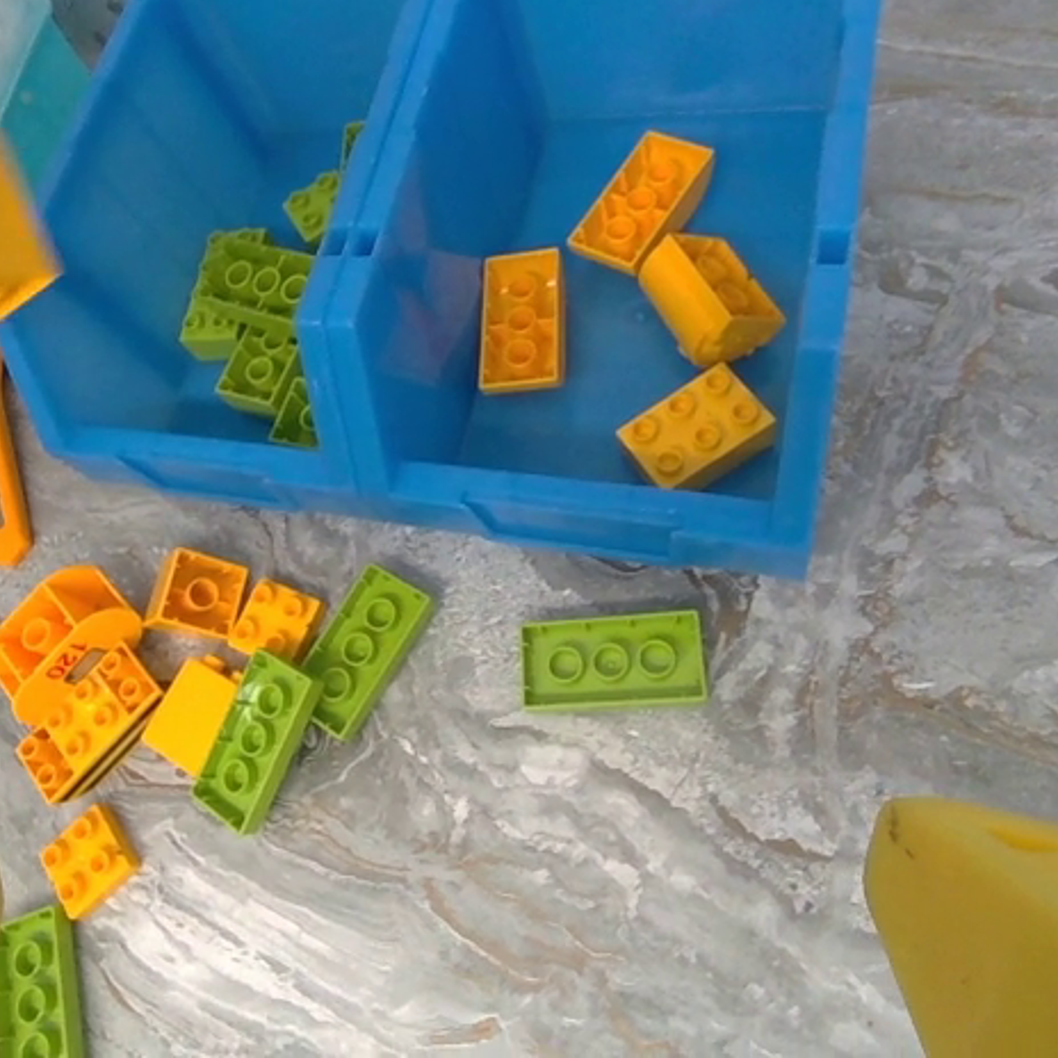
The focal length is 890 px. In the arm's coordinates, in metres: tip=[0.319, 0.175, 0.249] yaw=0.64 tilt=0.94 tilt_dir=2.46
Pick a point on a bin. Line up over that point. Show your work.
Bin: at (603, 511)
Spot straight below the gripper: (659, 915)
Offset right in the picture ≈ 0.003 m
Offset up in the picture ≈ 0.119 m
Picture right, in the arm's axes = (cos(yaw), sin(yaw)) = (cos(0.64), sin(0.64)) = (0.802, 0.597)
Picture up, in the arm's axes = (-sin(yaw), cos(yaw)) = (-0.597, 0.802)
Move = offset right * picture right + offset up * picture up = 0.003 * (0.802, 0.597) + 0.119 * (-0.597, 0.802) = (-0.069, 0.097) m
Goal = tip + move = (0.319, 0.175) + (-0.069, 0.097) = (0.250, 0.272) m
Length of the move = sqrt((-0.069)^2 + 0.097^2) = 0.119 m
Lined up before moving (within 0.02 m)? 0.119 >= 0.02, so no
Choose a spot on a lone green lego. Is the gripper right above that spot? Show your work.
Lone green lego: at (614, 660)
Spot straight below the gripper: (659, 915)
Offset right in the picture ≈ -0.004 m
Offset up in the picture ≈ 0.083 m
Picture right, in the arm's axes = (cos(yaw), sin(yaw)) = (cos(0.64), sin(0.64)) = (0.802, 0.597)
Picture up, in the arm's axes = (-sin(yaw), cos(yaw)) = (-0.597, 0.802)
Move = offset right * picture right + offset up * picture up = -0.004 * (0.802, 0.597) + 0.083 * (-0.597, 0.802) = (-0.053, 0.064) m
Goal = tip + move = (0.319, 0.175) + (-0.053, 0.064) = (0.266, 0.239) m
Length of the move = sqrt((-0.053)^2 + 0.064^2) = 0.083 m
Lined up (within 0.02 m)? 0.083 >= 0.02, so no
